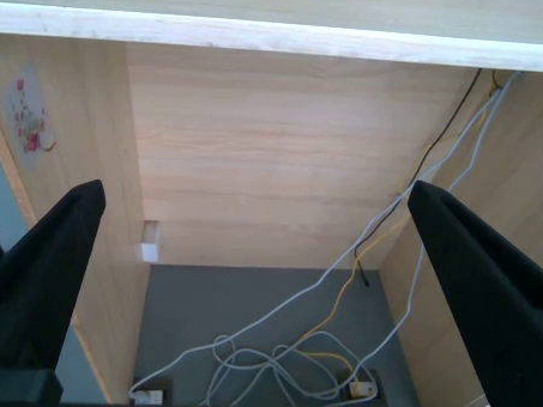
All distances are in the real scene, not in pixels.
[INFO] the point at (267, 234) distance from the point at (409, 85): 549mm.
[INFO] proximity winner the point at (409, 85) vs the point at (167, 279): The point at (409, 85).
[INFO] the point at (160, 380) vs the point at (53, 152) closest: The point at (53, 152).
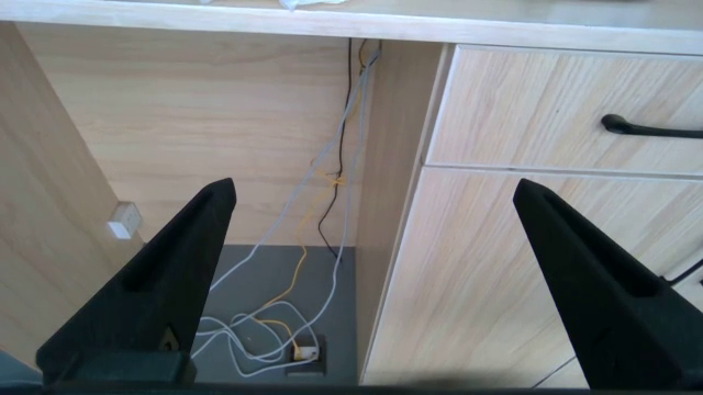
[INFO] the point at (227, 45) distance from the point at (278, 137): 258mm.
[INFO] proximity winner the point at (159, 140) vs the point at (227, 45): The point at (227, 45).
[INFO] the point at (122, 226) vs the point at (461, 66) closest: The point at (461, 66).
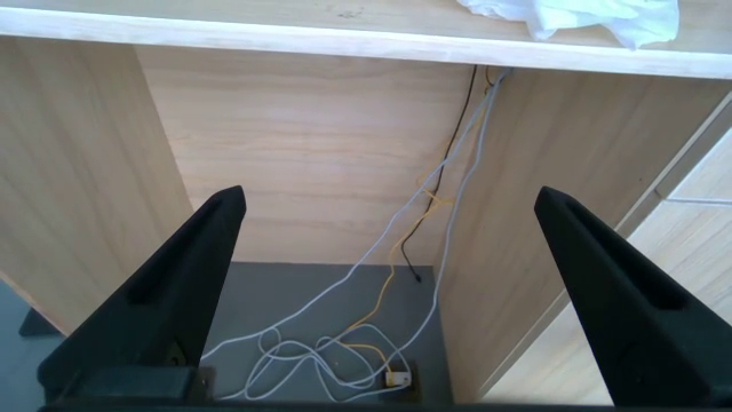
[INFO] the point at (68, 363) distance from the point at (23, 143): 646mm.
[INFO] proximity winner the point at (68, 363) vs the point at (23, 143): The point at (68, 363).
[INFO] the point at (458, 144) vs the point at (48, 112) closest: The point at (48, 112).
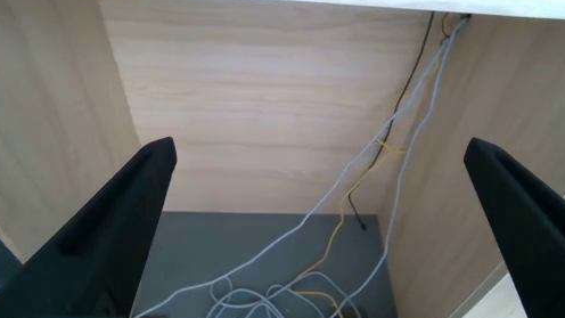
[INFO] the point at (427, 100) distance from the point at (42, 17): 817mm.
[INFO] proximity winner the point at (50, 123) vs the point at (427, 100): The point at (50, 123).
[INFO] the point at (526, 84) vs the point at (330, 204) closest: The point at (526, 84).
